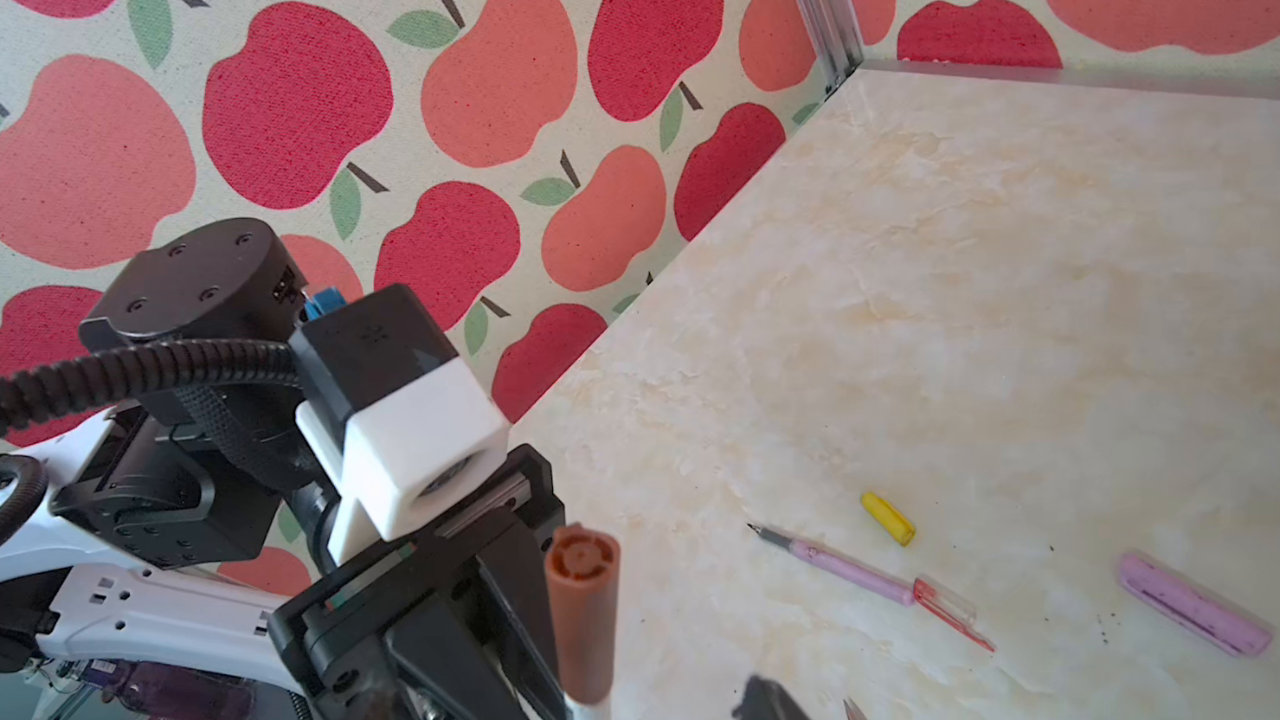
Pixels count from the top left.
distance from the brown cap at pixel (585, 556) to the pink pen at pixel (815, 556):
0.38 metres
